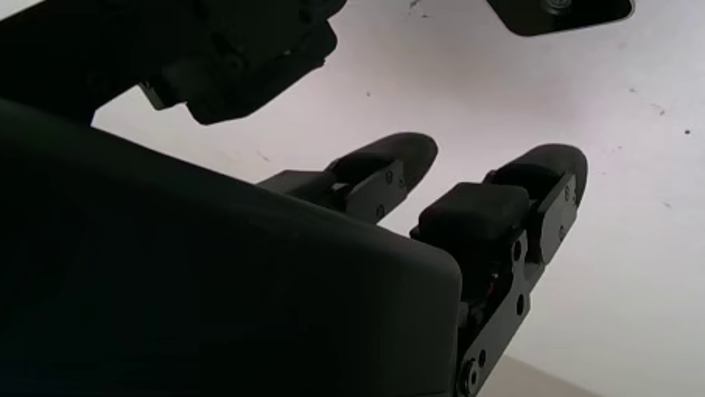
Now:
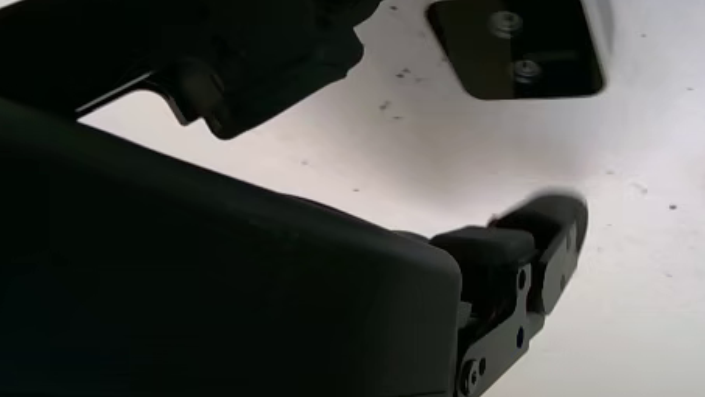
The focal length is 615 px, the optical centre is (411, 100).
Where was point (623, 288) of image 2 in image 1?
[620, 215]
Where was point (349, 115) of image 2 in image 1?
[372, 17]
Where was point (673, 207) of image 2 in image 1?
[687, 132]
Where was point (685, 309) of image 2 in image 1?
[678, 239]
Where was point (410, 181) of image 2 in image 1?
[426, 88]
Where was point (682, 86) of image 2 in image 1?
out of view
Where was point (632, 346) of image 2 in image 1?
[617, 275]
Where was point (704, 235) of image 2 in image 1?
out of view
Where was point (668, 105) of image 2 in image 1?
out of view
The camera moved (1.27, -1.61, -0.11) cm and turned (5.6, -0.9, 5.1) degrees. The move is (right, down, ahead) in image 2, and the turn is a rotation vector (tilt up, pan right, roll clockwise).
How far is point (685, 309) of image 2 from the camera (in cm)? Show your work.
In image 1: (678, 239)
Lens distortion: small
With the camera's turn undone = (678, 239) rotated by (-5.6, 0.9, -5.1) degrees = (711, 279)
Shift in y = 279 - 309 = -30 px
Pixels from centre = 279 - 100 = 179 px
Depth = (focal length × move down - pixels from centre × move ahead) / shift = (615 × (-1.61) - 179 × (-0.11)) / (-30) = (-990.15 - (-19.69)) / (-30) = -970.46 / (-30) = 32.3 cm
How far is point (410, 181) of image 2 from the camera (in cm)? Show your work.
In image 1: (426, 88)
Lens distortion: small
With the camera's turn undone = (426, 88) rotated by (-5.6, 0.9, -5.1) degrees = (437, 146)
Shift in y = 146 - 181 = -35 px
Pixels from centre = 146 - 100 = 46 px
Depth = (focal length × move down - pixels from centre × move ahead) / shift = (615 × (-1.61) - 46 × (-0.11)) / (-35) = (-990.15 - (-5.06)) / (-35) = -985.09 / (-35) = 28.1 cm
